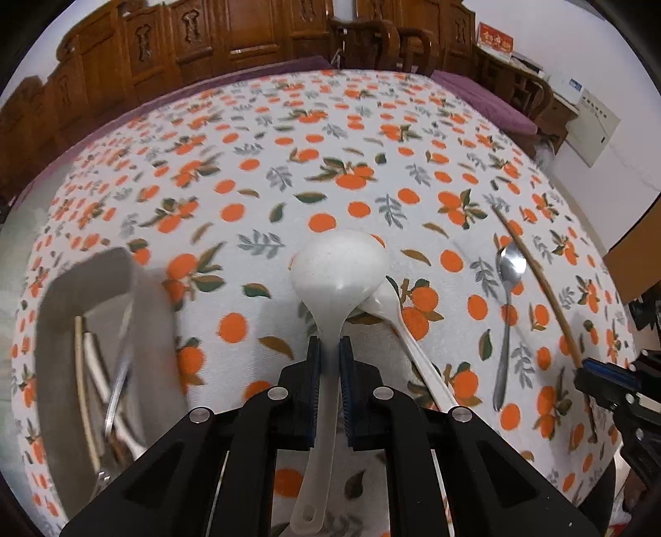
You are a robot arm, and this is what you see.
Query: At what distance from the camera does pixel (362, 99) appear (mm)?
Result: 327 mm
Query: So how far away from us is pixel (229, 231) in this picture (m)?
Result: 0.193 m
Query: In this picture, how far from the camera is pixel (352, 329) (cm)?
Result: 16.0 cm
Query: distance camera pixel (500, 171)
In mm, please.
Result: 261 mm
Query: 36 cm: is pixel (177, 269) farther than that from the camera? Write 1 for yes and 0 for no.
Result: 0
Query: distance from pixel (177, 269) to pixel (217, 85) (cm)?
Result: 87.7 cm
